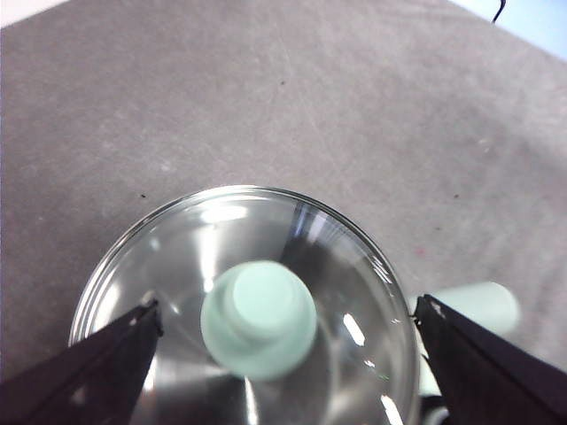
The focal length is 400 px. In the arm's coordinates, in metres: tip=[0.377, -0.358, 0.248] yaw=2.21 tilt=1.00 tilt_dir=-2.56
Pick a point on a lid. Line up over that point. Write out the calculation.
Lid: at (244, 305)
Spot straight below the gripper: (281, 359)
Offset right in the image ~ -0.016 m
Offset up in the image ~ 0.013 m
Image right, in the arm's axes = (cos(yaw), sin(yaw)) = (cos(2.21), sin(2.21)) = (-0.597, 0.803)
Image up, in the arm's axes = (-sin(yaw), cos(yaw)) = (-0.803, -0.597)
Move = offset right * image right + offset up * image up = -0.016 * (-0.597, 0.803) + 0.013 * (-0.803, -0.597) = (-0.001, -0.021) m
Goal = tip + move = (0.377, -0.358) + (-0.001, -0.021) = (0.376, -0.379) m
Distance to move = sqrt((-0.001)**2 + (-0.021)**2) = 0.021 m
Lined up already (within 0.02 m)? 0.021 >= 0.02, so no
